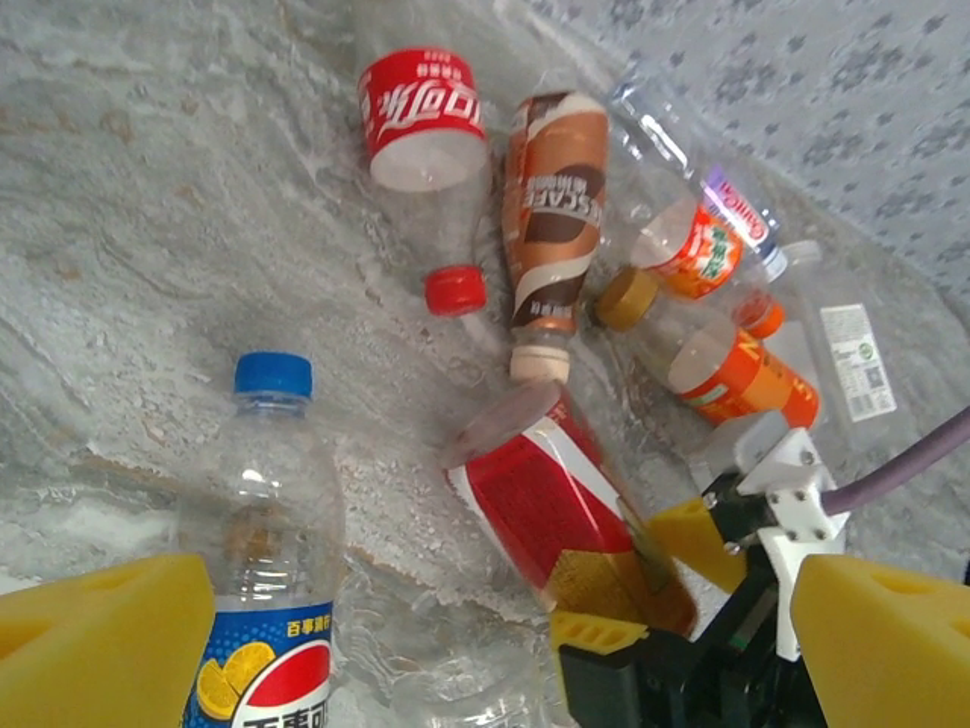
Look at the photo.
Which object has less sideways clearance from the picture's left border, the red label near [419, 90] or the white label near [864, 379]? Format: JSON
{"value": "the red label"}

Cropping away the lower part of the picture bit by bit, which of the red label near [419, 90] or the white label near [864, 379] is the last to remain? Format: JSON
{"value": "the red label"}

At a constant speed, which of the red label near [419, 90] or the white label near [864, 379] would the camera reach sooner if heading straight for it? Format: JSON
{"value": "the red label"}

Which direction should the white label near [864, 379] be pushed, toward the camera or away from the camera, so it ends up the same distance from the lens as the red label near [419, 90]? Format: JSON
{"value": "toward the camera"}

In a top-to-bottom list of what's in the photo, would the red label near [419, 90] be placed ahead of the white label near [864, 379]? Format: JSON
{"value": "yes"}

